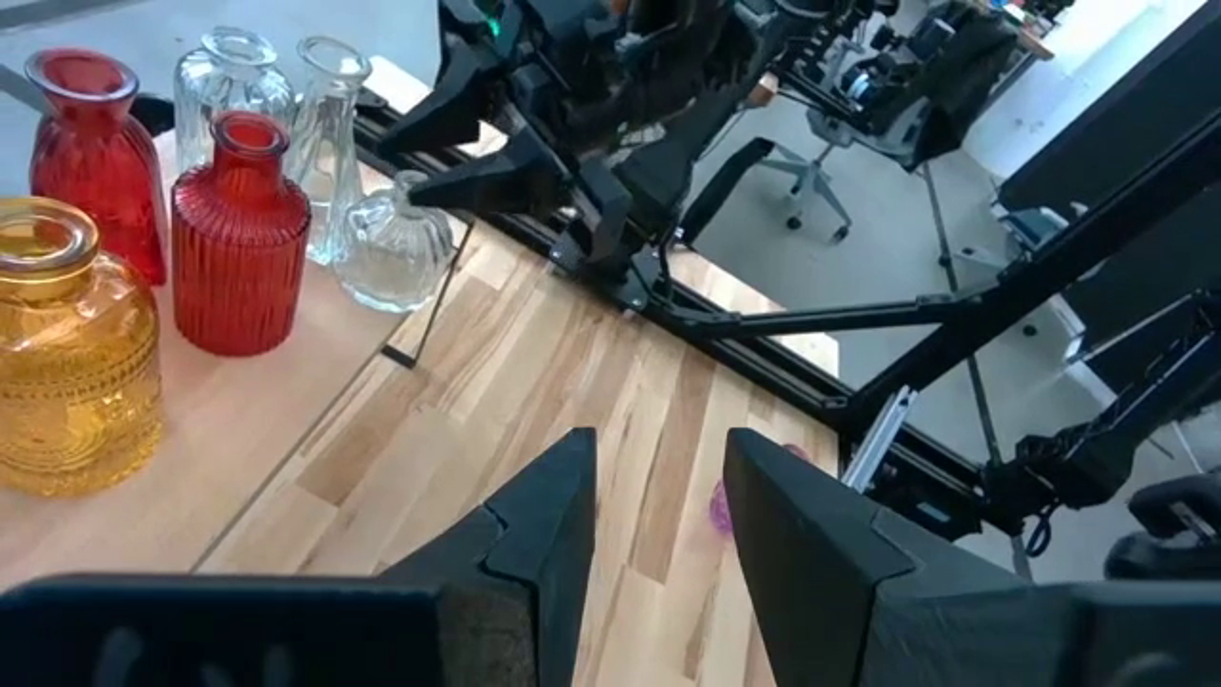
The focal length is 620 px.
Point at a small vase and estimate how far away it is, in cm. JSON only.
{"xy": [395, 237], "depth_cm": 39.8}
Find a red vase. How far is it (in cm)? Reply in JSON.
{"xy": [239, 207], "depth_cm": 28.2}
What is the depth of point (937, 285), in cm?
354.2
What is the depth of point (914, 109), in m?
2.878
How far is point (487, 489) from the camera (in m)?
0.516
